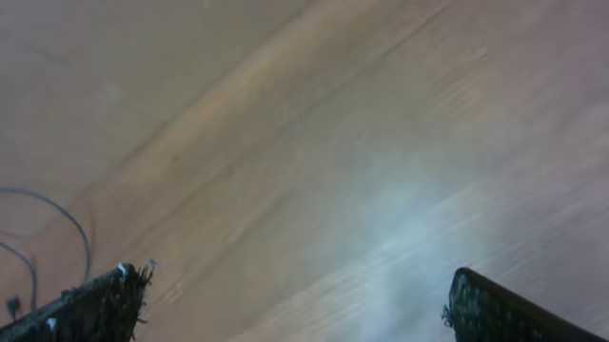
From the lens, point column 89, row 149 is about 52 centimeters away.
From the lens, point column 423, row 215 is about 33 centimeters away.
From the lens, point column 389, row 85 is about 39 centimeters away.
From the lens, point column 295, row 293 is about 36 centimeters away.
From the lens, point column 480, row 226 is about 30 centimeters away.
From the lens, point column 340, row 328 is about 33 centimeters away.
